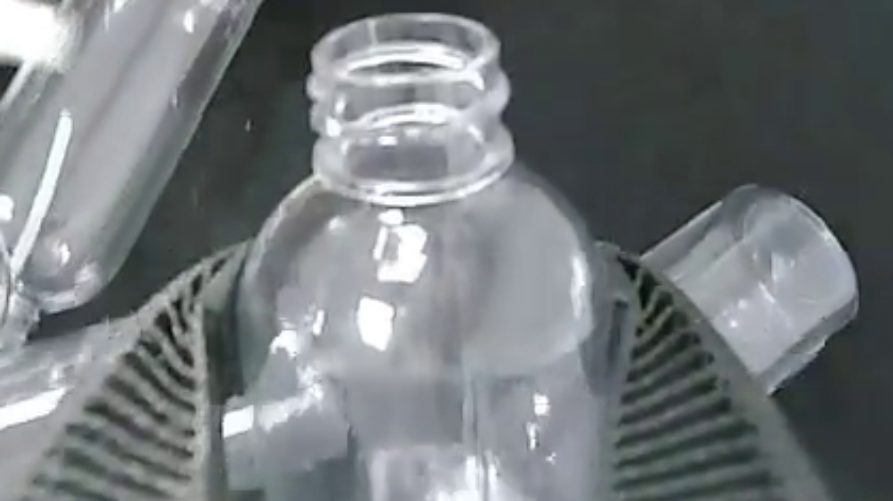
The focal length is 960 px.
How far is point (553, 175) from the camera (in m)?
0.262
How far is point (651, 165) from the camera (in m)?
0.266
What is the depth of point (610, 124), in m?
0.270
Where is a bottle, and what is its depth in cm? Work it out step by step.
Position in the image: (73, 158)
Edge pixels: (23, 66), (177, 161)
Size in pixels = sqrt((177 - 23)**2 + (161 - 66)**2) = 181 px
Actual size ~ 4.5 cm
Depth = focal length * actual size / size in pixels = 960 * 4.5 / 181 = 23.9 cm
